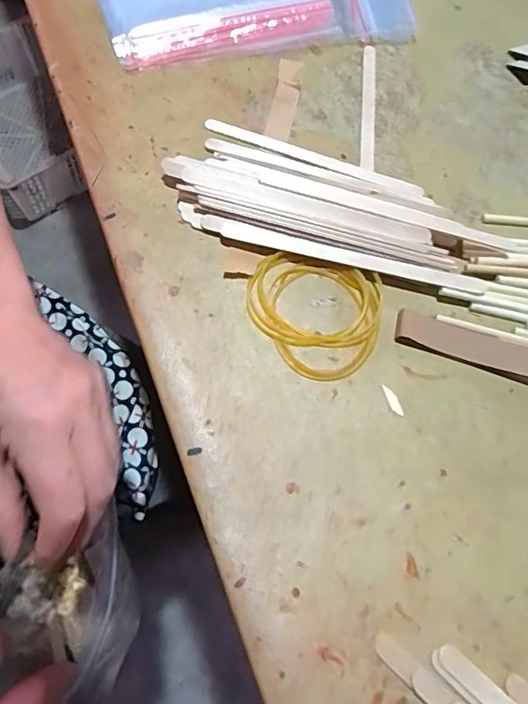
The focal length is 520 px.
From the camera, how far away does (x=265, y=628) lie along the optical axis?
0.257m

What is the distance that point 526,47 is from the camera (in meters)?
0.399

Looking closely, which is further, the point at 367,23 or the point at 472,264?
the point at 367,23

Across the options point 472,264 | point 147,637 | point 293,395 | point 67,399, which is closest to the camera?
point 67,399

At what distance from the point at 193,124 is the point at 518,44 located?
0.284 meters

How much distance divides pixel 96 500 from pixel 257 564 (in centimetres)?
8.1

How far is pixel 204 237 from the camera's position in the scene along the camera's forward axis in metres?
0.320

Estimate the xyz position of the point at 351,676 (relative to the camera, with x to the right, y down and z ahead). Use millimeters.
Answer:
(34, 128, 258)

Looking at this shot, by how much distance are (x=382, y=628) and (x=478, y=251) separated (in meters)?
0.207

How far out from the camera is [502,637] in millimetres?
272

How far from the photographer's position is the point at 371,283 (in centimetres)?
32.3

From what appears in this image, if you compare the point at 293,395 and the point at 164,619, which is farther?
the point at 164,619

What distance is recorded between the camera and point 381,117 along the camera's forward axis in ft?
1.223

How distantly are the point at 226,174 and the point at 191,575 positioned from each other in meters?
0.814

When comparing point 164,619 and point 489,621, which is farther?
point 164,619

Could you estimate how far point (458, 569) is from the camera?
0.916ft

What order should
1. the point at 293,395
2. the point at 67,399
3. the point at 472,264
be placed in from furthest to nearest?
1. the point at 472,264
2. the point at 293,395
3. the point at 67,399

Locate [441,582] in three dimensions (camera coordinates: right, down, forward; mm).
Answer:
(78, 98, 276)

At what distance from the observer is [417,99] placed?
38.0 centimetres

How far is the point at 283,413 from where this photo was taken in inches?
11.45

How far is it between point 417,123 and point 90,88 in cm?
24.8

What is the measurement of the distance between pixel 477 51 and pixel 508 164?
119 mm

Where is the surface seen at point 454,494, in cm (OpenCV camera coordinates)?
(9.1, 6.4, 29.0)
